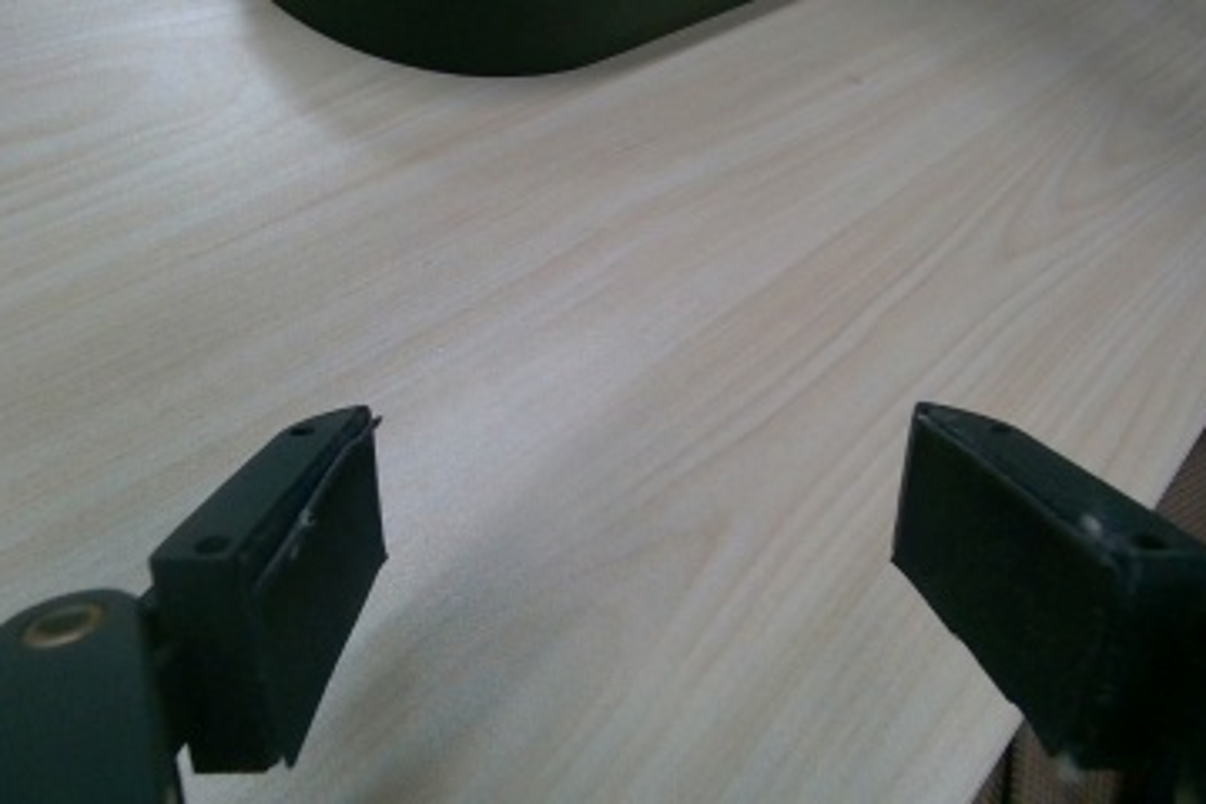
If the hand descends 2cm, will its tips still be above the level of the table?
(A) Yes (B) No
A
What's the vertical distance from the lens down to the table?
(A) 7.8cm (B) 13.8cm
B
